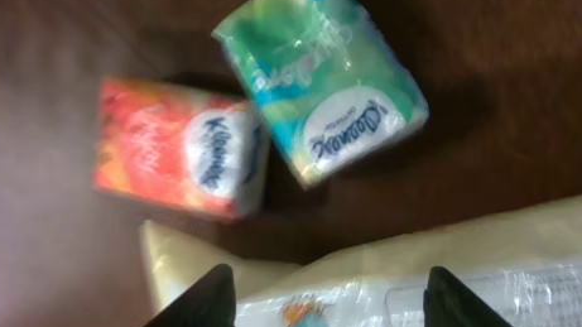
<question>Determine the axial distance between the fingertips and the packet seen at (x=184, y=136). Roughly is fine.</question>
<answer>0.08 m.</answer>
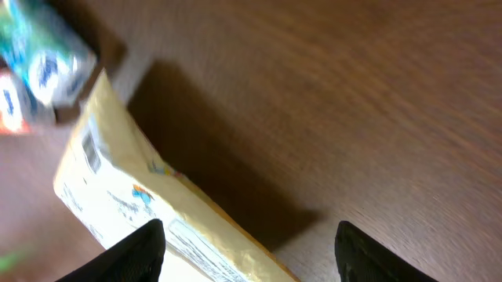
<question>Determine the axial distance between the fingertips and the barcode seen at (x=88, y=143). Roughly is fine.</question>
<answer>0.07 m.</answer>
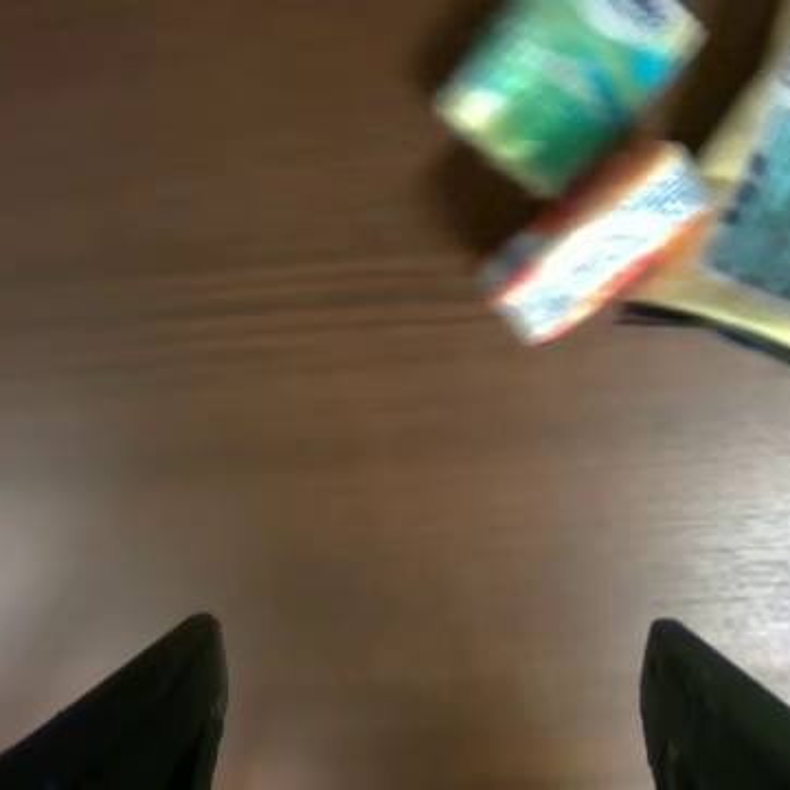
<question>Determine the axial distance between the fingertips and the green packet. Roughly is fine.</question>
<answer>0.19 m.</answer>
